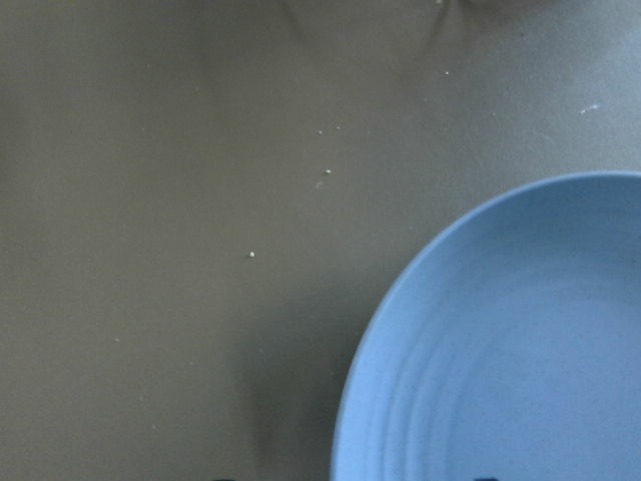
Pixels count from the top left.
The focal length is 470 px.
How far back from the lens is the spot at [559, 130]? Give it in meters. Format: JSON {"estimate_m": 0.217}
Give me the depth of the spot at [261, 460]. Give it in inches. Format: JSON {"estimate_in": 6.6}
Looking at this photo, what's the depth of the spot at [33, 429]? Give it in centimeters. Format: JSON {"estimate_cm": 16.5}
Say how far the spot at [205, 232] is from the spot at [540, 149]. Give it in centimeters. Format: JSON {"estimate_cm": 15.4}
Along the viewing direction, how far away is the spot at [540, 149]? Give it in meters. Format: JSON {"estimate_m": 0.213}
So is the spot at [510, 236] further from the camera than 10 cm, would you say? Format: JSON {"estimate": true}
